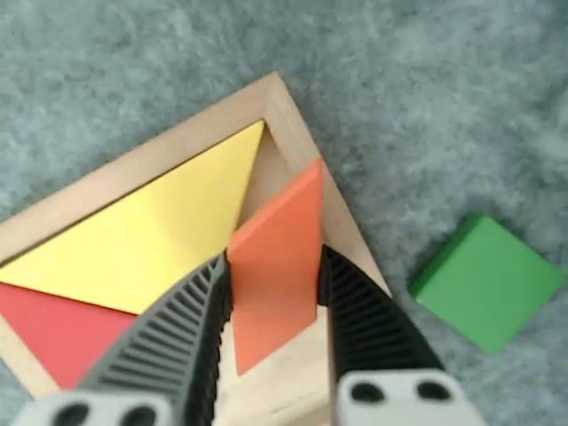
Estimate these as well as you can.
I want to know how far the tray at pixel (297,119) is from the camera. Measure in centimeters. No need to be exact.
11

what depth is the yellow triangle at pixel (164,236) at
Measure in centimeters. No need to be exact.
12

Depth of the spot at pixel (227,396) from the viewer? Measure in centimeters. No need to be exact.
14

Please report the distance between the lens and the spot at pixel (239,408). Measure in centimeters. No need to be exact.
14

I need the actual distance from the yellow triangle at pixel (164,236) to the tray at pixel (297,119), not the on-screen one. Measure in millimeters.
50

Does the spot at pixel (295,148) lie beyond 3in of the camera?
yes

